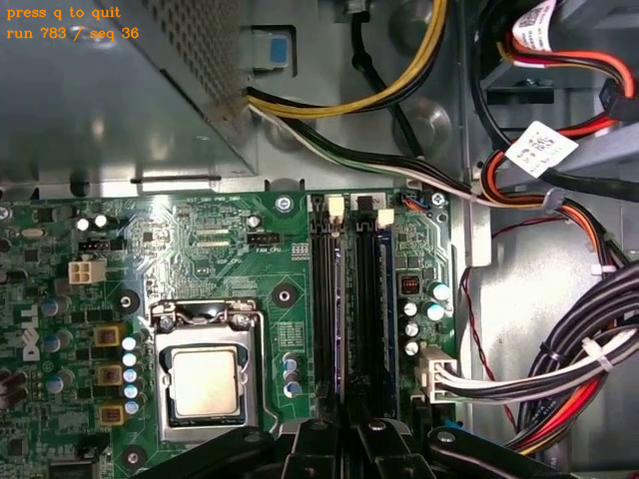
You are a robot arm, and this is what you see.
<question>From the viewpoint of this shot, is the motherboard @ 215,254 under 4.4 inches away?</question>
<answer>no</answer>
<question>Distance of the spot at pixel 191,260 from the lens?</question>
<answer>Looks like 7.4 inches.</answer>
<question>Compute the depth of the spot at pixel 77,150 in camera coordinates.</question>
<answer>Approximately 5.2 inches.</answer>
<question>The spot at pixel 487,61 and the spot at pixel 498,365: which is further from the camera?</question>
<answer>The spot at pixel 498,365 is further away.</answer>
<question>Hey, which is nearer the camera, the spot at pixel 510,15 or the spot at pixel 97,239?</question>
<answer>The spot at pixel 510,15 is closest.</answer>
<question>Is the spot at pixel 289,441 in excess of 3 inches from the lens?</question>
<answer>yes</answer>
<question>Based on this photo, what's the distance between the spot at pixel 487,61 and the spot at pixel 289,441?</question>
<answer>I'd say 6.8 inches.</answer>
